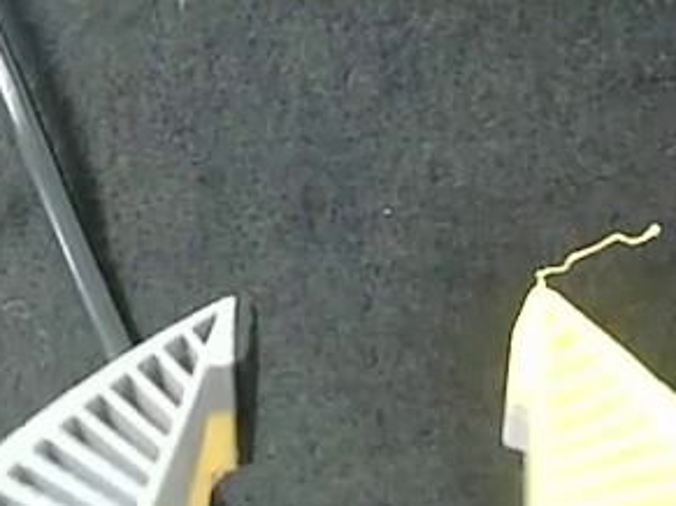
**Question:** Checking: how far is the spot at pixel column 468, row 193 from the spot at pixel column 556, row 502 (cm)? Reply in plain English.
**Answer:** The spot at pixel column 468, row 193 and the spot at pixel column 556, row 502 are 7.0 centimeters apart.

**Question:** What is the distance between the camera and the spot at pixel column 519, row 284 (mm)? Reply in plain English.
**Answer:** The estimated depth of the spot at pixel column 519, row 284 from the camera is 156 millimeters.

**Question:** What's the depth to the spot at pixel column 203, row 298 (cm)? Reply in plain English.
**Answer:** The range from the camera to the spot at pixel column 203, row 298 is 17.0 centimeters.

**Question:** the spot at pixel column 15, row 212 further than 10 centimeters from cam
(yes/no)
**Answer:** Yes

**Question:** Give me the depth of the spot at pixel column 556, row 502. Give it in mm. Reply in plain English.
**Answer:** The range from the camera to the spot at pixel column 556, row 502 is 97 millimeters.

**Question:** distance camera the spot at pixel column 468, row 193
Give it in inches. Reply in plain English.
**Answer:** The camera is separated from the spot at pixel column 468, row 193 by 6.3 inches.

